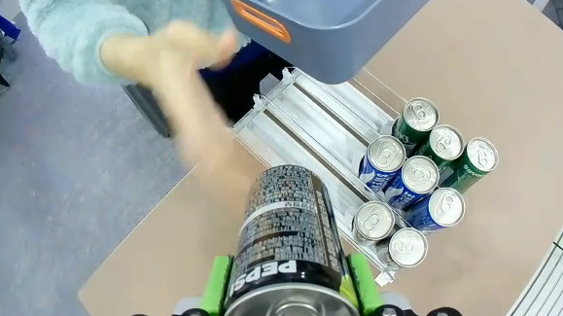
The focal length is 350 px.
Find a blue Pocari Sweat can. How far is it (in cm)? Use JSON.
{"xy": [384, 158], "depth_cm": 45.1}
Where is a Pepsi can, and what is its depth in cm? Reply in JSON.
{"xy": [440, 211], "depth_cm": 42.1}
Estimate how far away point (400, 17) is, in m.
0.35
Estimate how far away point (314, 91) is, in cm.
63.5
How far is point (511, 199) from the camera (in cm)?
55.1
